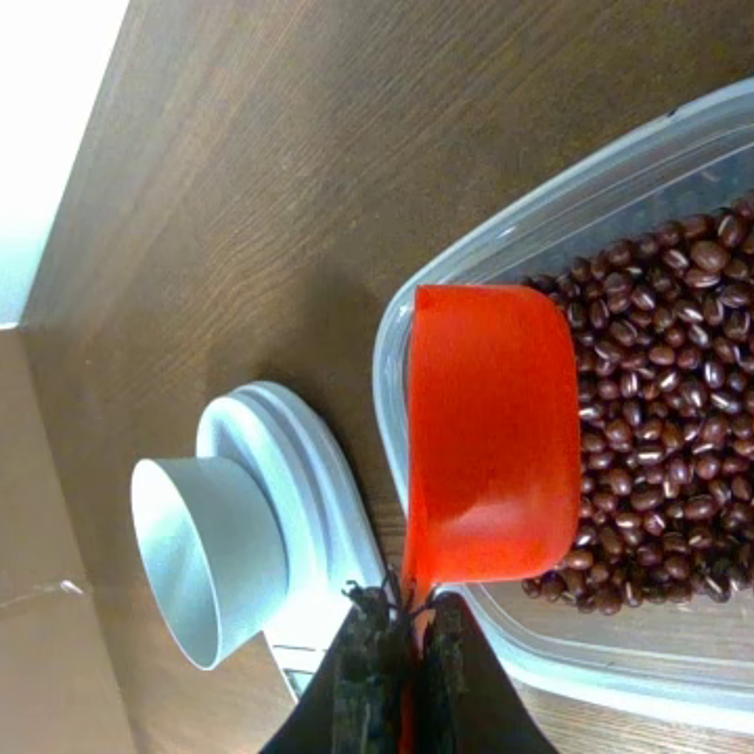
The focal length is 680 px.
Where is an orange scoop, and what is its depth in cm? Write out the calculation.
Location: (493, 348)
Edge pixels: (491, 578), (497, 287)
Size in the image = sqrt((497 - 491)^2 + (578 - 287)^2) = 291 px
Actual size ≈ 4.8 cm
Depth = focal length * actual size / size in the image = 680 * 4.8 / 291 = 11.2 cm
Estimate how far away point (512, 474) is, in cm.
10.5
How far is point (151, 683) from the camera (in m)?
0.855
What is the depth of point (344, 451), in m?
0.376
